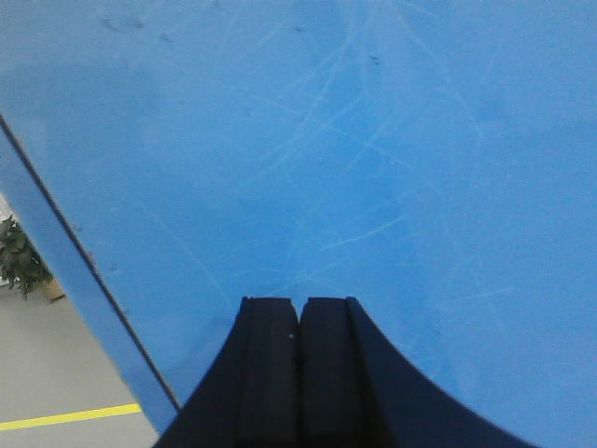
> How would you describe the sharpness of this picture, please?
Somewhat soft and slightly grainy
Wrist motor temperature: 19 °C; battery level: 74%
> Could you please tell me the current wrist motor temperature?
The wrist motor temperature is 19 °C.
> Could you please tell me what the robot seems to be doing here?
Approaching a blue panel
> What depth does the camera see pixel (426, 304) at? Report lengths in centimetres.
21.4cm
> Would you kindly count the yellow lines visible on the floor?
There is one yellow line on the floor.
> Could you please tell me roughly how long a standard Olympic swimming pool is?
50 metres
